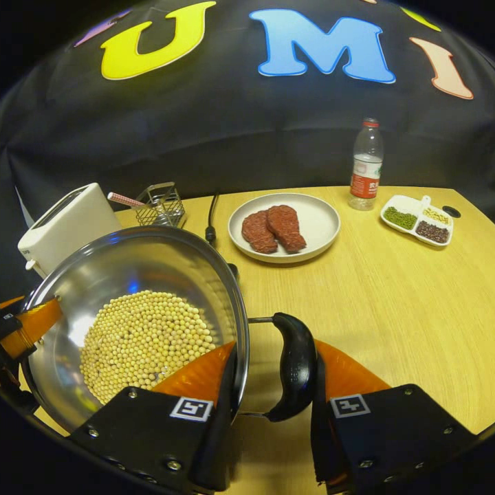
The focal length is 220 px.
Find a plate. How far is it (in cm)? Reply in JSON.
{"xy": [317, 215], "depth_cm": 42.3}
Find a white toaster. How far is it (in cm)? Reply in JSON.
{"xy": [80, 221], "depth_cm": 28.0}
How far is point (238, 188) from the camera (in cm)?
54.0
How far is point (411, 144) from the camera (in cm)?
42.2
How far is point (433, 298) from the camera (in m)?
0.25
